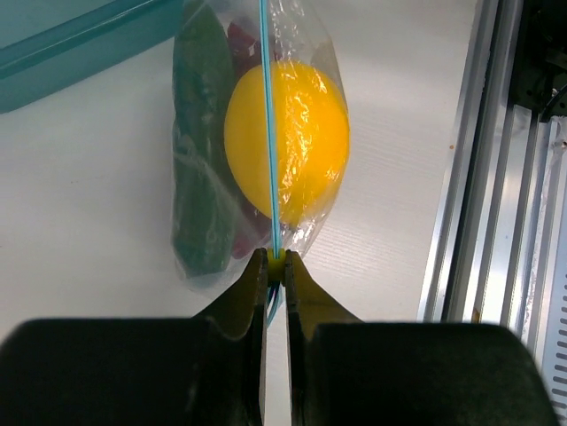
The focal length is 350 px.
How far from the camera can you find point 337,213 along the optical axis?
31.2 centimetres

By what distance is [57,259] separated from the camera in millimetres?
270

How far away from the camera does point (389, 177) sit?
32.6 centimetres

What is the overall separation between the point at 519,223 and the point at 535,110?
124 mm

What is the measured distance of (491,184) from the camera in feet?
1.126

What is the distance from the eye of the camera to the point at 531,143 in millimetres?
357

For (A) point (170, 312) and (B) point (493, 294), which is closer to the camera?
(A) point (170, 312)

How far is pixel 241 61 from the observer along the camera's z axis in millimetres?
175

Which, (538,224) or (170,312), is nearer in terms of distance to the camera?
(170,312)

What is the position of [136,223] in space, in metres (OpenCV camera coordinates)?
(-0.122, 0.006, 0.283)

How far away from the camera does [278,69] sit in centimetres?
16.3

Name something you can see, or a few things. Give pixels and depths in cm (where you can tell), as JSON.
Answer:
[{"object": "light blue zipper", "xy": [267, 106], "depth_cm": 15.1}, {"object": "lemon", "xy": [301, 142], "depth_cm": 16.1}, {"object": "dark green cucumber-like vegetable", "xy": [199, 177]}]

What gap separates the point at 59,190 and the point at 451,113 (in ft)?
1.204

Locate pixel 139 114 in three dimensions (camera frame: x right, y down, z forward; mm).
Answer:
(-125, -88, 296)

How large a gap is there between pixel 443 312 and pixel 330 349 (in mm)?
321

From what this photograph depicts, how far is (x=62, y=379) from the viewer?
0.101ft

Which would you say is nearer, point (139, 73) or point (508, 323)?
point (139, 73)

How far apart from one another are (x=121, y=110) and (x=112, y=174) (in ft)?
0.185
